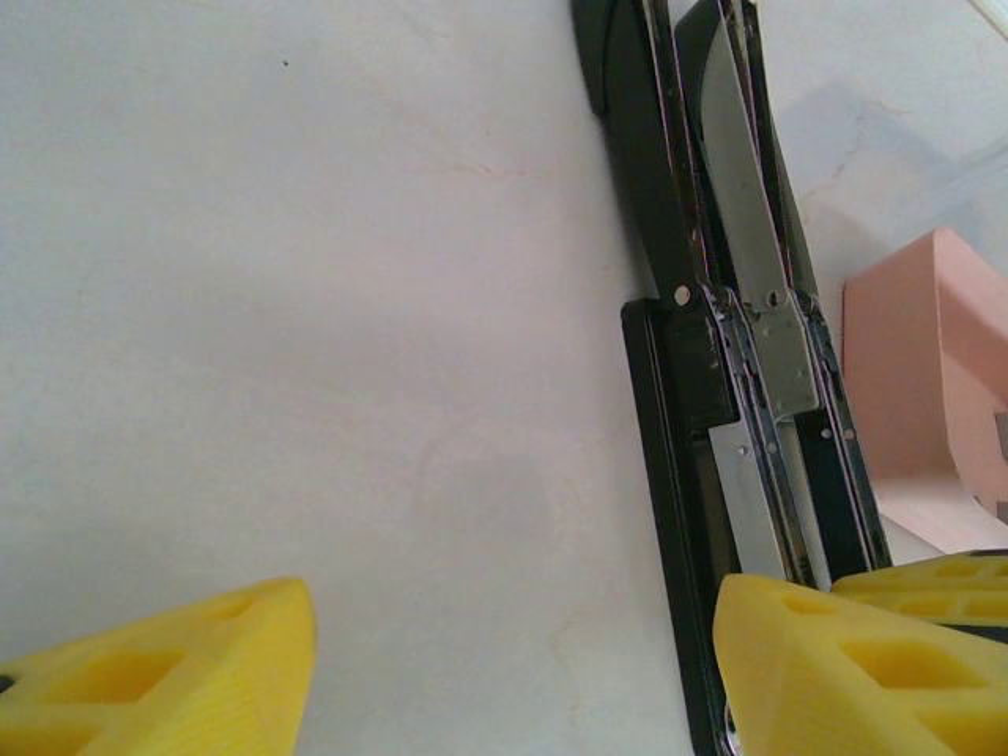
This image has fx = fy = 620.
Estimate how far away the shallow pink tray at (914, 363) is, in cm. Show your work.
Physical span ≈ 12.9 cm
Opposite edges: (924, 235), (924, 539)
Span in the image = 539 - 235 = 304 px
Depth = focal length × physical span / span in the image = 620 × 12.9 / 304 = 26.3 cm
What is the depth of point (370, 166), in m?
0.171
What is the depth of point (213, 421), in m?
0.132
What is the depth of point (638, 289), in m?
0.216
